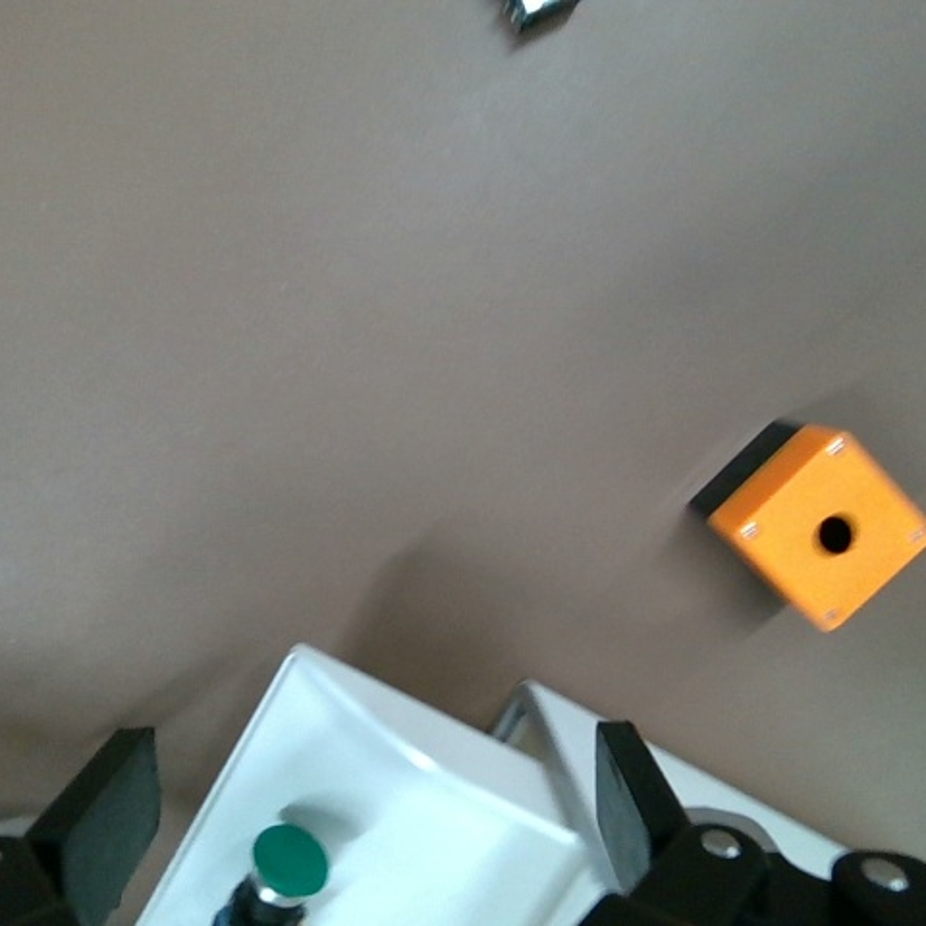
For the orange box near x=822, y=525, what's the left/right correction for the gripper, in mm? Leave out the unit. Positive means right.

+212

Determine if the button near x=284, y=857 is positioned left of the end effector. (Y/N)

Y

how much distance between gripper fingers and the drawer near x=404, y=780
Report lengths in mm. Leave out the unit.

215

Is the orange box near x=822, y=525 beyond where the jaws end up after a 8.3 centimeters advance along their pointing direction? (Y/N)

Y

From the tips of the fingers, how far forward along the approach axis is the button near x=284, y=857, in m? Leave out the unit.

0.162

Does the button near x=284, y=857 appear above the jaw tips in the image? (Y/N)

N

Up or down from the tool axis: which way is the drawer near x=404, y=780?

down

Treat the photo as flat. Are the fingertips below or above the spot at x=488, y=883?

above

